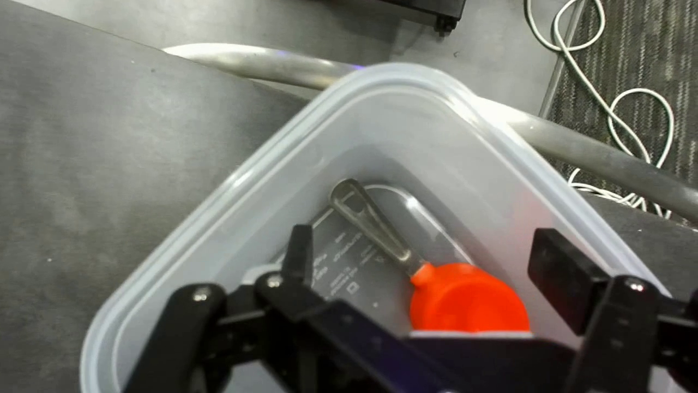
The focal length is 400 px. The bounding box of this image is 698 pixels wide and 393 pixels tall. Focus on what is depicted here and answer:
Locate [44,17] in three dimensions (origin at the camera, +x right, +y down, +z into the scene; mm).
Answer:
(-173, -102, 227)

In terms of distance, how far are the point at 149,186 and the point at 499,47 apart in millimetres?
1083

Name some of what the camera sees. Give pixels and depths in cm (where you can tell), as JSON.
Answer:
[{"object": "orange-red measuring cup", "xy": [469, 301], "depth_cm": 19.7}, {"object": "clear plastic container", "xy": [275, 154]}, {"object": "grey metal handle", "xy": [376, 226], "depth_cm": 21.8}]

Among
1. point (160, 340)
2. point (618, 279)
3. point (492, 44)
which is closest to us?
point (160, 340)

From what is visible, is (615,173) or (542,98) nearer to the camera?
(615,173)

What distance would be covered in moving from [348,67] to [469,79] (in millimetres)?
873

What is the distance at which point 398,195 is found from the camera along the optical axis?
8.74 inches

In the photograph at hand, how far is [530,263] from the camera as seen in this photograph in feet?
0.52

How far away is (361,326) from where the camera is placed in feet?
0.29

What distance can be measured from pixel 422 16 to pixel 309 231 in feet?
3.56

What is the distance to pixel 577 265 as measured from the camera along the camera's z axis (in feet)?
0.42

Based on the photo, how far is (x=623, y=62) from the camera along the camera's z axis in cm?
109.4

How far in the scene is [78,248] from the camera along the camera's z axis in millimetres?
227

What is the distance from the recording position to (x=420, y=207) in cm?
22.2

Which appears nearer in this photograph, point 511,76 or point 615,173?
point 615,173

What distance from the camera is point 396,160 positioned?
21.7 cm

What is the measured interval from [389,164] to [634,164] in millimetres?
207

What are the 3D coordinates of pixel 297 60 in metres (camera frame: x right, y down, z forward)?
(-0.040, -0.105, 0.307)
